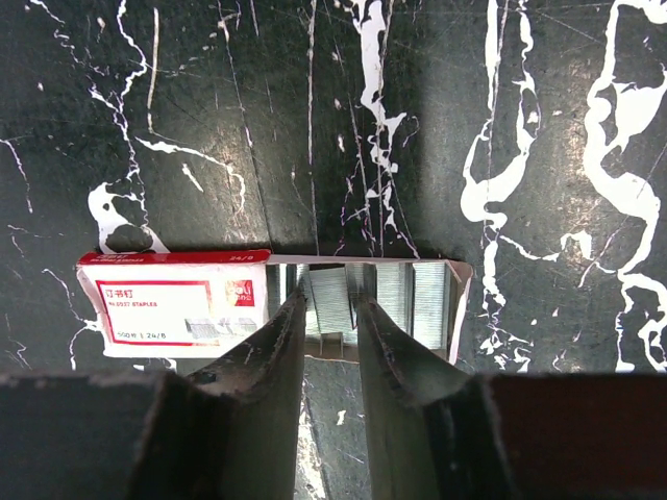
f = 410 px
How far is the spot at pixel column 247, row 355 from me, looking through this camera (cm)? about 9.0 cm
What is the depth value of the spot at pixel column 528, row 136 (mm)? about 128 mm
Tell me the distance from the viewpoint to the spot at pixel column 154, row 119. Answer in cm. about 13.2 cm
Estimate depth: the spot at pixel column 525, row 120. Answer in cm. about 12.6 cm
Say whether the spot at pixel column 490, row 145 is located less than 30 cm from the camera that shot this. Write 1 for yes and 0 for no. 1
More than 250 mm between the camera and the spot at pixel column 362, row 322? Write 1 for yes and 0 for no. 0
